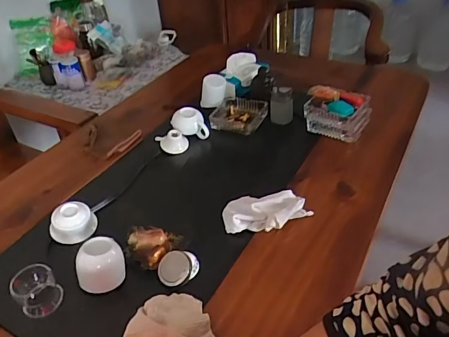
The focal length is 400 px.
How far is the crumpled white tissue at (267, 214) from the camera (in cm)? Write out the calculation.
Edges: (224, 226), (313, 212)
Real span ≈ 16.7 cm
Span in the image = sqrt((313 - 224)^2 + (226 - 212)^2) = 90 px
Distance from the camera = focal length * real span / span in the image = 400 * 16.7 / 90 = 74.2 cm
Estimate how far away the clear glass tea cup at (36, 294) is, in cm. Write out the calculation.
Edges: (22, 268), (50, 314)
Real span ≈ 8.4 cm
Span in the image = sqrt((50 - 22)^2 + (314 - 268)^2) = 54 px
Distance from the camera = focal length * real span / span in the image = 400 * 8.4 / 54 = 62.2 cm
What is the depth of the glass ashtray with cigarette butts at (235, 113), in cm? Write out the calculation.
Edges: (210, 113), (264, 120)
Real span ≈ 13.9 cm
Span in the image = sqrt((264 - 210)^2 + (120 - 113)^2) = 54 px
Distance from the camera = focal length * real span / span in the image = 400 * 13.9 / 54 = 103.0 cm
